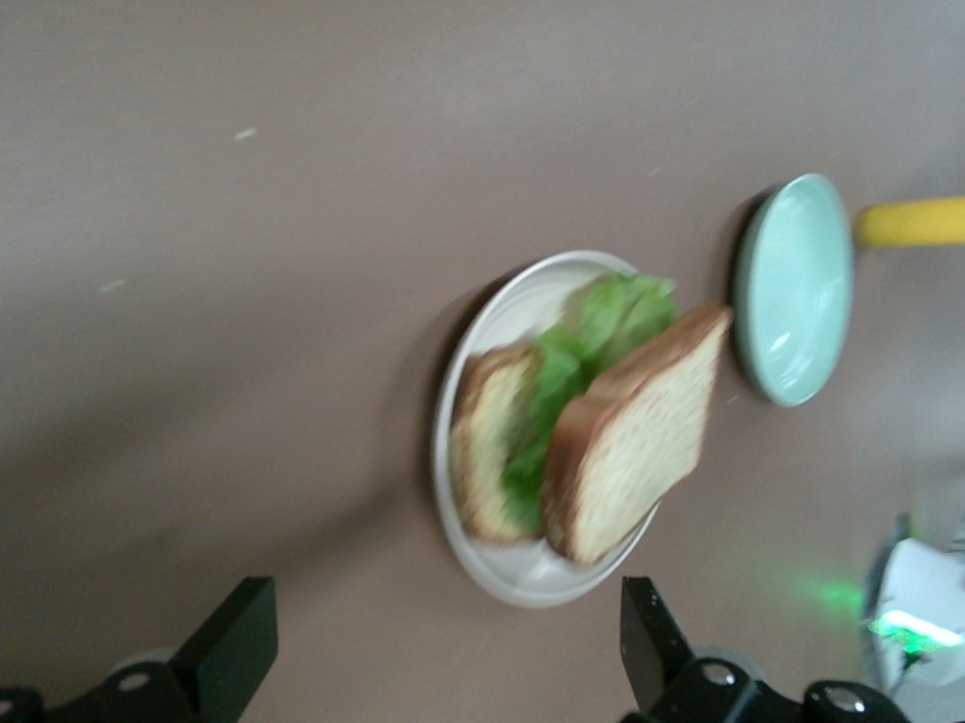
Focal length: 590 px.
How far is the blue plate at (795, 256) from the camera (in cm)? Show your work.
Physical size ~ 19.5 cm
Edge pixels: (793, 181), (793, 404)
Size in the image = 404 - 181 = 223 px
Depth = focal length * physical size / size in the image = 590 * 19.5 / 223 = 51.6 cm
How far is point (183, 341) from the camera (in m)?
0.22
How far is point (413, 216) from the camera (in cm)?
28.2
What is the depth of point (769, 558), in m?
0.58
